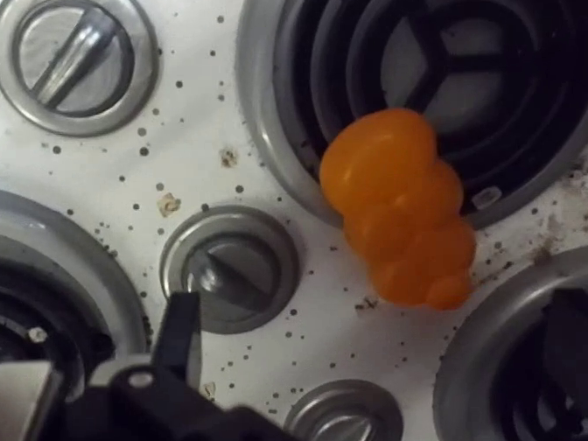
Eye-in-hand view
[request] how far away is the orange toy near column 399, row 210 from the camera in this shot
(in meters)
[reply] Roughly 0.214 m
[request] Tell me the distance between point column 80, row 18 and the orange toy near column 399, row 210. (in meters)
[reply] Roughly 0.127 m
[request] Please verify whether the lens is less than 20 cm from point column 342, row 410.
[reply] No
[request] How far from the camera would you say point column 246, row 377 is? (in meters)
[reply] Roughly 0.283 m
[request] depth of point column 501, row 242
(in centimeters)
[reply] Roughly 27.4 cm
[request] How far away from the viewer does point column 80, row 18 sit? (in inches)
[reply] Roughly 8.6 in
